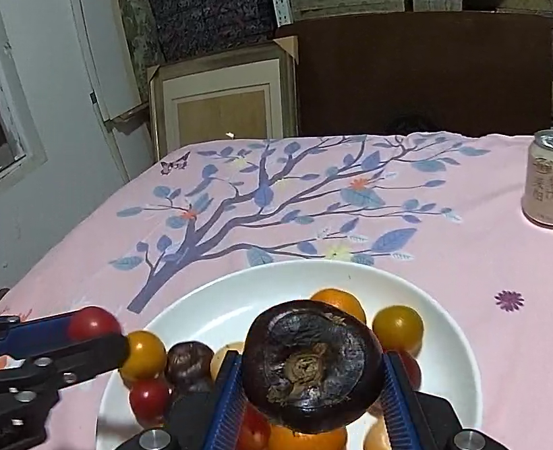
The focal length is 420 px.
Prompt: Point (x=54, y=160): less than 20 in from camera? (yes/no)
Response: no

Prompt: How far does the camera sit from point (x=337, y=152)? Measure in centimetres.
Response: approximately 60.3 cm

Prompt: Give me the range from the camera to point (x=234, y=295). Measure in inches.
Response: approximately 13.7 in

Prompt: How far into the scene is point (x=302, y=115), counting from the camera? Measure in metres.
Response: approximately 1.419 m

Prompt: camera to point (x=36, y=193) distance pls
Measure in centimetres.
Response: approximately 130.6 cm

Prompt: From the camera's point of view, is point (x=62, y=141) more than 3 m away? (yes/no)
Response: no

